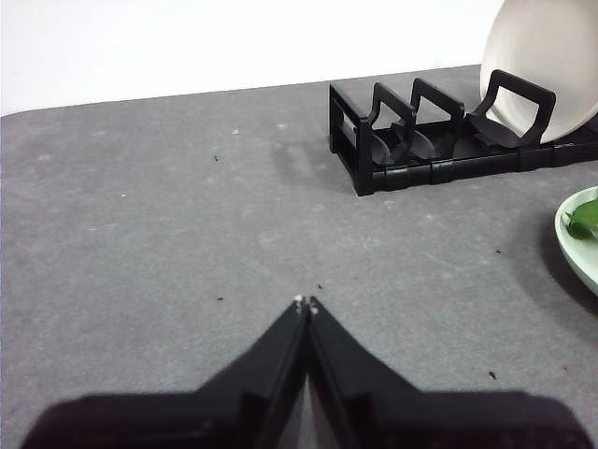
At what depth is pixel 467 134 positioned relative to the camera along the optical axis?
0.52m

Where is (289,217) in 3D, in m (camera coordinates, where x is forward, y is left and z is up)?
(0.398, 0.016, 0.007)

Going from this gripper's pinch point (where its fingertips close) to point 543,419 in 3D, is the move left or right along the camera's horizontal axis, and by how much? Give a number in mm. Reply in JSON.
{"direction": "right", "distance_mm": 28}

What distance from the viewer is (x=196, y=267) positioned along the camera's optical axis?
342 millimetres

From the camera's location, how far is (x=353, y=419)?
0.07m

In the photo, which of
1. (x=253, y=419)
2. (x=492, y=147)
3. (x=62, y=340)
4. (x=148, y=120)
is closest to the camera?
(x=253, y=419)

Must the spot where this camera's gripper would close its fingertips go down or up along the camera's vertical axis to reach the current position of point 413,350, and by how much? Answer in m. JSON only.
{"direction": "down", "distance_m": 0.049}

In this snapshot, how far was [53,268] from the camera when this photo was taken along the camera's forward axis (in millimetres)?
347

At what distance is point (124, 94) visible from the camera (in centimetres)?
71.3

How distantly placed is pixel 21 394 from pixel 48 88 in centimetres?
58.7

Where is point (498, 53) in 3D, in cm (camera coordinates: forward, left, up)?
(51.8, -23.4, 20.8)

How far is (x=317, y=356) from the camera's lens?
96mm

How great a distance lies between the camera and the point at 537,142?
0.44 m

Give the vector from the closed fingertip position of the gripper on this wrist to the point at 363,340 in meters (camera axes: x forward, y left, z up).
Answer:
(0.150, -0.036, -0.045)

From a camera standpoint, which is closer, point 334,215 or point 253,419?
point 253,419

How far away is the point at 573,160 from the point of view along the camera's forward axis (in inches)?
18.03

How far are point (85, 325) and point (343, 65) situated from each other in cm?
63.7

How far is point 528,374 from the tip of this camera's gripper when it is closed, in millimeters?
187

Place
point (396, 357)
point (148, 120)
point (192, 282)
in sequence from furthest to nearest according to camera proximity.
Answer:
point (148, 120) > point (192, 282) > point (396, 357)

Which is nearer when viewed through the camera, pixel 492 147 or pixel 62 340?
pixel 62 340

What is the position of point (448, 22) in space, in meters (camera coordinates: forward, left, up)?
(0.769, -0.256, 0.364)

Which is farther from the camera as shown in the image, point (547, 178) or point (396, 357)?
point (547, 178)

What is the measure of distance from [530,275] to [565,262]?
3.5cm

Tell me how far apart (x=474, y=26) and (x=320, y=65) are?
29.2 cm

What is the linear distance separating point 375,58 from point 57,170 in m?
0.56

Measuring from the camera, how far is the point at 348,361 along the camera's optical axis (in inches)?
3.50

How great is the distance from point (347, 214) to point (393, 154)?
92mm
